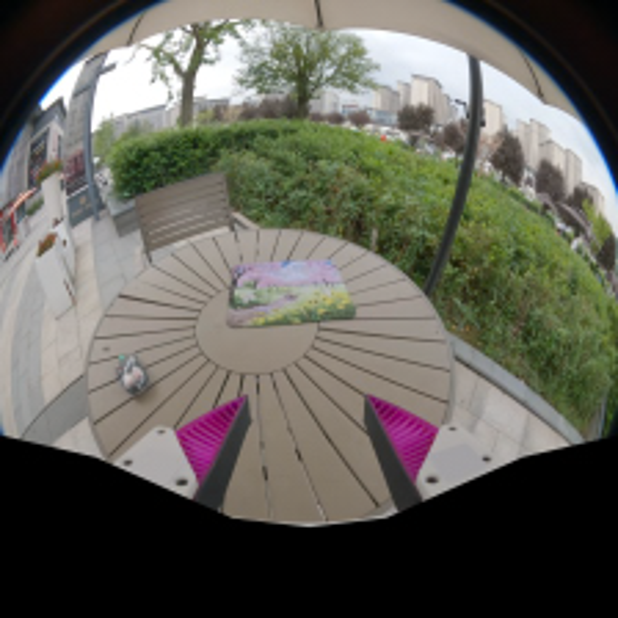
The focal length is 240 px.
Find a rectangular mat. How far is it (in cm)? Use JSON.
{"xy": [291, 291], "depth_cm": 54.4}
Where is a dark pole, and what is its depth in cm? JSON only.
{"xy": [459, 188], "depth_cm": 68.7}
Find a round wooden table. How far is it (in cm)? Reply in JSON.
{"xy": [346, 346], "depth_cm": 44.6}
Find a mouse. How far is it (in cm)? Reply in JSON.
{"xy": [131, 371], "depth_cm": 34.0}
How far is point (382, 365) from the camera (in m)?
0.416
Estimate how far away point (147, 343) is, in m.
0.405
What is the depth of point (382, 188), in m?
1.814
